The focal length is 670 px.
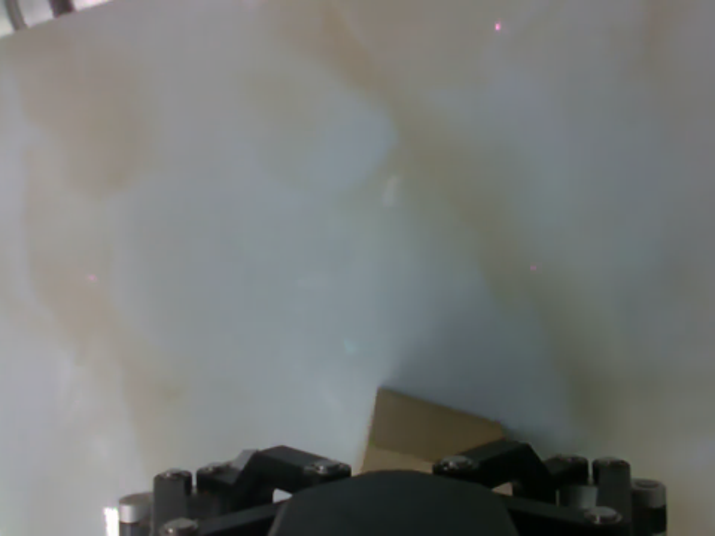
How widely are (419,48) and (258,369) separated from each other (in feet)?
0.51

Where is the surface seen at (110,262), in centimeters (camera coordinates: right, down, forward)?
(-10.6, -0.2, 29.9)

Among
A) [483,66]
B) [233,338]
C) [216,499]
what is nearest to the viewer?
[216,499]

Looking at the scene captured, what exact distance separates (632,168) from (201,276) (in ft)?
0.62

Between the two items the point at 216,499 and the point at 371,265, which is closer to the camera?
the point at 216,499

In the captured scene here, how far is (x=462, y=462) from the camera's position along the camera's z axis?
146 mm

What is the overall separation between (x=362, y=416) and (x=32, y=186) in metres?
0.17

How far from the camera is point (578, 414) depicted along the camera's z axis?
29.1 cm

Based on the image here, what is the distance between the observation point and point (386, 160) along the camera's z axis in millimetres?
283

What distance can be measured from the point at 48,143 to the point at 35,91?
0.86 inches

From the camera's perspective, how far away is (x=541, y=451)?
29.5 centimetres

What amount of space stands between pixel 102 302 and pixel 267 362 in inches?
2.98

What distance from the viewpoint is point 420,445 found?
22.3 cm

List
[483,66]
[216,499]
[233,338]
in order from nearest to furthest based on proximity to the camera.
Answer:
[216,499] → [483,66] → [233,338]

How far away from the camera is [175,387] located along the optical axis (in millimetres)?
304

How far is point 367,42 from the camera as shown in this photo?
0.28 metres

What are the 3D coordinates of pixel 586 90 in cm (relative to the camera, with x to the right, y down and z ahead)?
(9.4, -7.4, 27.3)

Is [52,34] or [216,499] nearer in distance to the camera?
[216,499]

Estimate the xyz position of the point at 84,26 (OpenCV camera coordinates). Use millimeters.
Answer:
(-112, -100, 286)

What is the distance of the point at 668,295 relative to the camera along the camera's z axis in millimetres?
281

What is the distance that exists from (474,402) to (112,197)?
0.588 feet

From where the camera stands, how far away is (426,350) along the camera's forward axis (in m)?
0.29
